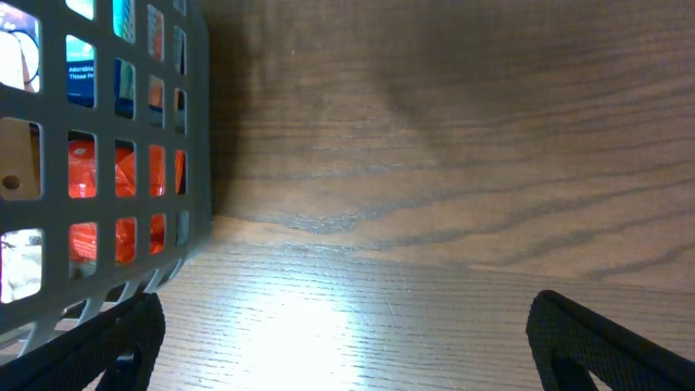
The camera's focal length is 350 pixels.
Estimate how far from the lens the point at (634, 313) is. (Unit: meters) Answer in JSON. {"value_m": 0.203}
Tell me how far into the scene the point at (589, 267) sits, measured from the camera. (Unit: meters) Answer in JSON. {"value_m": 0.207}
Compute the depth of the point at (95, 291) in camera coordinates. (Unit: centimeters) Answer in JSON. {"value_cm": 14.1}
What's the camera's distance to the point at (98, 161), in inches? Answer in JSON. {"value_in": 5.6}
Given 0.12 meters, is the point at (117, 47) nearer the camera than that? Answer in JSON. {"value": false}
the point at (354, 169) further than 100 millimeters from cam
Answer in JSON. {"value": true}
